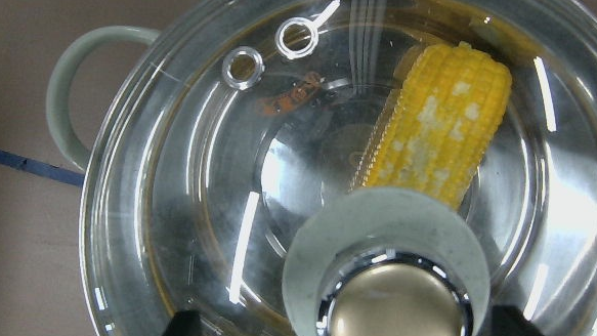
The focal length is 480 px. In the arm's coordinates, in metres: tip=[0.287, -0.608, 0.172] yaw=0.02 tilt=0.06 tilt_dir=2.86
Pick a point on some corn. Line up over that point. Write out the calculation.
Corn: pixel (426, 149)
Where the gripper would land: (342, 318)
Error right in the picture ≈ 0.042 m
Error up in the picture ≈ 0.049 m
Picture right, in the arm's axes = (cos(yaw), sin(yaw)) = (cos(0.02), sin(0.02)) = (1.000, 0.020)
Picture up, in the arm's axes = (-sin(yaw), cos(yaw)) = (-0.020, 1.000)
Move = error right · picture right + error up · picture up = 0.042 · (1.000, 0.020) + 0.049 · (-0.020, 1.000) = (0.041, 0.050) m
Target = tip + move = (0.287, -0.608) + (0.041, 0.050) = (0.328, -0.558) m
Distance to move = √(0.041² + 0.050²) = 0.065 m
Lined up before the move (within 0.02 m)? 0.065 ≥ 0.02, so no
